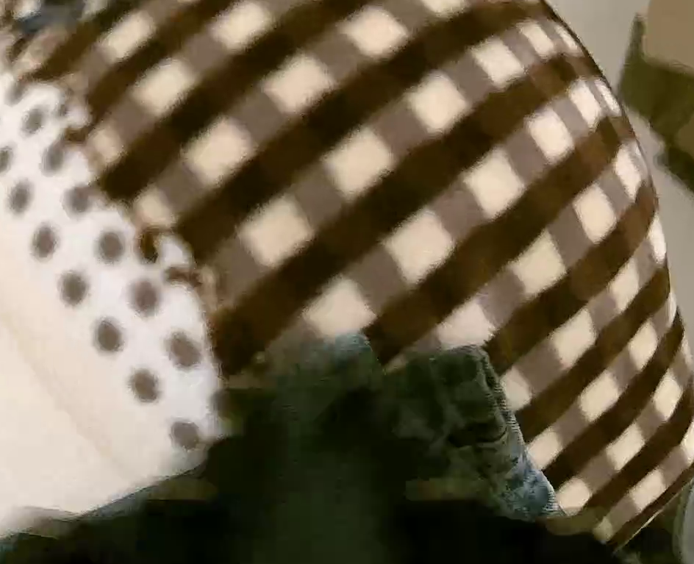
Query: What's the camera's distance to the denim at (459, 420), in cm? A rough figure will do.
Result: I'd say 14 centimetres.
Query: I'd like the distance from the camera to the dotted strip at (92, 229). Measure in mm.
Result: It's 138 millimetres away.
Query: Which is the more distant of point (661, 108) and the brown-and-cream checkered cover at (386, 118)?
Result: I think point (661, 108).
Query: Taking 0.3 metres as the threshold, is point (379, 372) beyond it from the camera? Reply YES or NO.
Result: NO
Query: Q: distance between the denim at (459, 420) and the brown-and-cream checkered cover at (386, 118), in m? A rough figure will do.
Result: It comes to 0.10 metres.
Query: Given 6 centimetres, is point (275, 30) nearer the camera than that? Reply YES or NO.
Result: NO
